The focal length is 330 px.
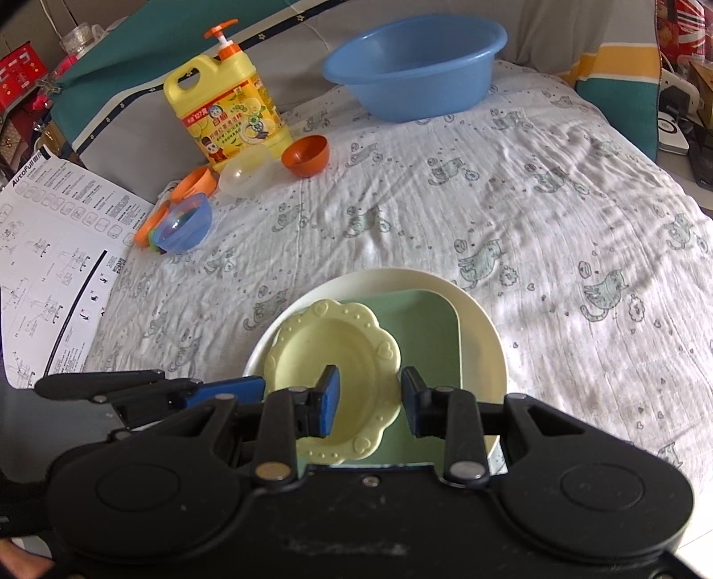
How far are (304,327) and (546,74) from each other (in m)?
0.549

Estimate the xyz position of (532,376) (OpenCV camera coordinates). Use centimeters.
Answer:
(10.0, 5.1, 18.2)

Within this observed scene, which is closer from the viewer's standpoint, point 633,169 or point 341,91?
point 633,169

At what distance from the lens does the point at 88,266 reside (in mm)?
524

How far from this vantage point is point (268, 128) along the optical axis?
45.7 centimetres

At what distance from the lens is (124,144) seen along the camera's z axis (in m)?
0.593

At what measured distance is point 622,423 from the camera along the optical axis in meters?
0.140

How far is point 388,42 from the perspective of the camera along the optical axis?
45.9 centimetres

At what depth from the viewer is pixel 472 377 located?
180 millimetres

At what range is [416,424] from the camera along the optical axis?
0.099 metres

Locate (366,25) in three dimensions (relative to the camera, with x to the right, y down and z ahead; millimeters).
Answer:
(-5, -482, 452)

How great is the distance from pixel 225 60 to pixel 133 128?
40.5cm

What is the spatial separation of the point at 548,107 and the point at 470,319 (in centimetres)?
34.9

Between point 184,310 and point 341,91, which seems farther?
point 341,91

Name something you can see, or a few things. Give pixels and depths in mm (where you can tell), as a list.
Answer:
- yellow detergent jug (227, 112): 422 mm
- printed sheet (49, 267)
- blue basin (415, 63)
- large white round plate (481, 330): 192 mm
- yellow scalloped plate (339, 356)
- green square plate (428, 330): 214 mm

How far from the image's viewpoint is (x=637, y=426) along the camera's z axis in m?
0.133

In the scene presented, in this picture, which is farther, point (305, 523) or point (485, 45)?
point (485, 45)

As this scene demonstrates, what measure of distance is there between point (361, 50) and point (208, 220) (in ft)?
1.246
